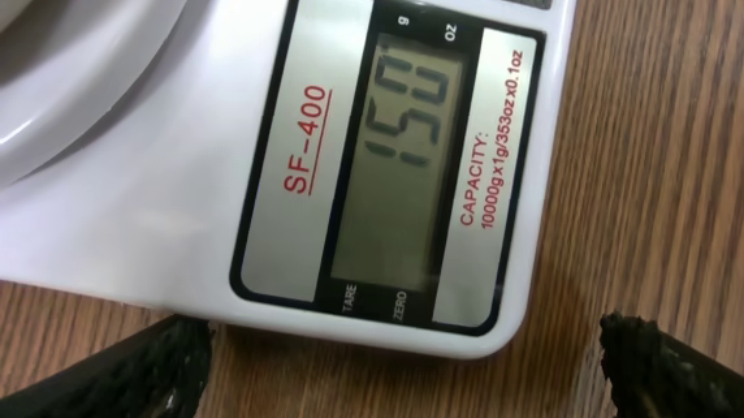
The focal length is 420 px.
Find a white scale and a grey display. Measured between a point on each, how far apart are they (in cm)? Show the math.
White scale: pixel (299, 190), depth ≈ 8.6 cm
Grey display: pixel (411, 103), depth ≈ 8.9 cm
Difference across the image ≈ 2.9 cm
Depth difference = 8.9 - 8.6 = 0.3 cm
Straight-line distance = √(difference across the image² + depth difference²) = √(2.9² + 0.3²) = 2.9 cm
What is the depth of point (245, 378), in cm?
10.4
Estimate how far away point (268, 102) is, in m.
0.09
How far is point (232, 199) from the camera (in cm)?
8.4
